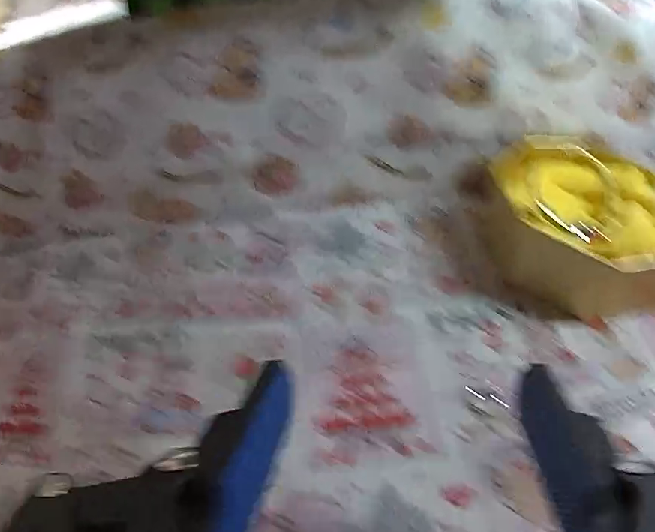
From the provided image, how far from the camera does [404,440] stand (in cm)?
17.5

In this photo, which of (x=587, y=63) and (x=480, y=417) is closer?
(x=480, y=417)

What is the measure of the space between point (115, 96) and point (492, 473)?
10.41 inches

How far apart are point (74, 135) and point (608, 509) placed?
297 millimetres

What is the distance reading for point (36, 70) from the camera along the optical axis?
0.693 feet

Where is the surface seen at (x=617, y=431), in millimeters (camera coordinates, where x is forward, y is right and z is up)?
(161, 122, -73)

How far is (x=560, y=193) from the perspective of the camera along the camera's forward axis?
0.850 ft

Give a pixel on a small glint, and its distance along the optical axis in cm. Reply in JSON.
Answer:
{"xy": [482, 394], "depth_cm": 18.8}

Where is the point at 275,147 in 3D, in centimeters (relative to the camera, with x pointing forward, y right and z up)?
(26.4, -3.2, 6.9)

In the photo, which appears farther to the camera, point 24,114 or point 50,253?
point 50,253

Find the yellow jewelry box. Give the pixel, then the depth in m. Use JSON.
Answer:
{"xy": [587, 220], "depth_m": 0.253}

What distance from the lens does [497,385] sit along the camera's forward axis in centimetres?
18.9

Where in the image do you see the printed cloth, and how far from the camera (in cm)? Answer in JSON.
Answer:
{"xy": [329, 238], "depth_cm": 26.9}

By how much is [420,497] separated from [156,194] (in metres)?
0.228

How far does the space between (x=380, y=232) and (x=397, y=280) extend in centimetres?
4.0

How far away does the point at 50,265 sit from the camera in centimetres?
27.1

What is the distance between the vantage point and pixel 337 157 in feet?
0.897

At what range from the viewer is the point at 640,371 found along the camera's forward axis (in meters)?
0.181

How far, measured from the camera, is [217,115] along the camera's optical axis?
24.5cm

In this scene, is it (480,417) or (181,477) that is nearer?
(181,477)
